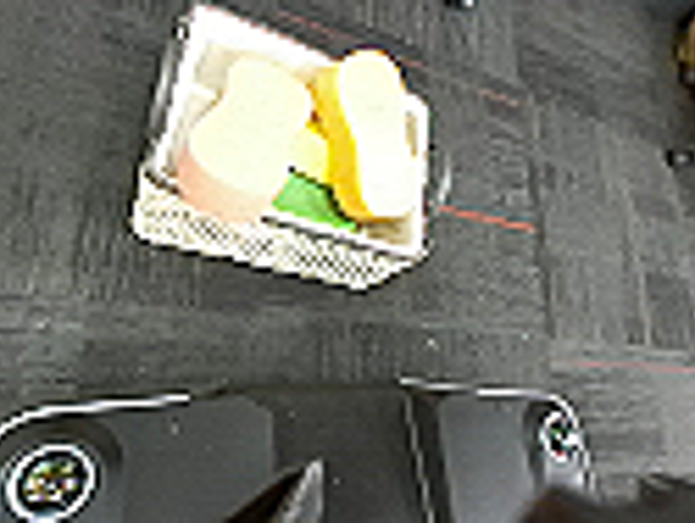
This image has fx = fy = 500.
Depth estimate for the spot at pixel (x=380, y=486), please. 0.537m.
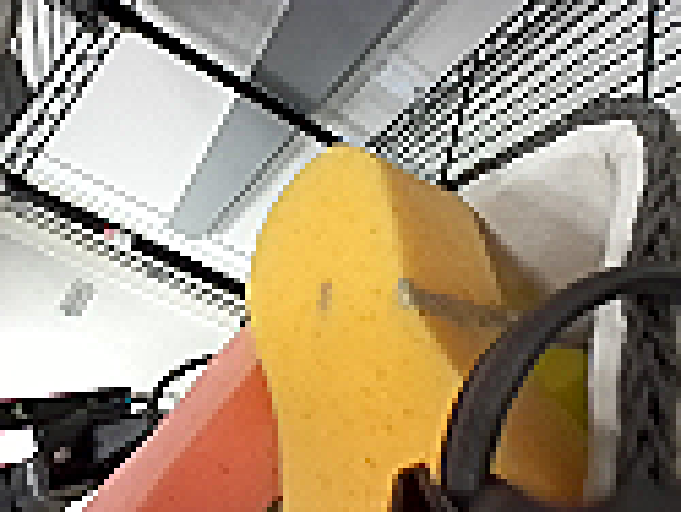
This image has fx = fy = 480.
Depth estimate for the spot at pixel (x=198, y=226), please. 1.457m.
